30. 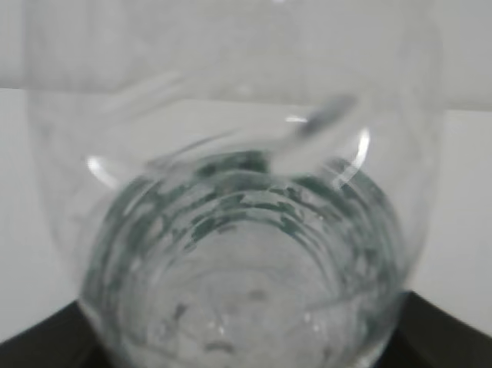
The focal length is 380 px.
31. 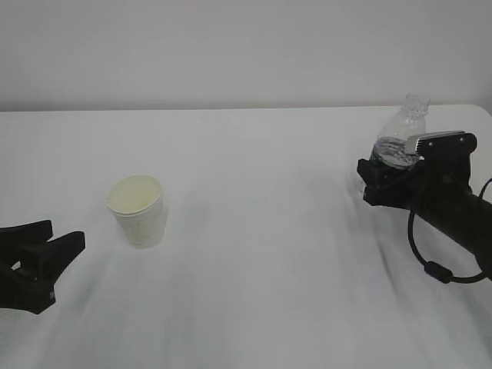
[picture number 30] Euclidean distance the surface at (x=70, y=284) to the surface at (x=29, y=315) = 2.5 cm
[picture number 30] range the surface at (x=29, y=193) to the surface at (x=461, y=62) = 37.7 cm
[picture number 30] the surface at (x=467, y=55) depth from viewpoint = 32.8 cm
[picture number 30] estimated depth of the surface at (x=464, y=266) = 20.7 cm
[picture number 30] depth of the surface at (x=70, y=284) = 22.2 cm
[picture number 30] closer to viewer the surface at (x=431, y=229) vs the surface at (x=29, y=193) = the surface at (x=431, y=229)
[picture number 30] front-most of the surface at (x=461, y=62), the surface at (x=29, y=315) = the surface at (x=29, y=315)
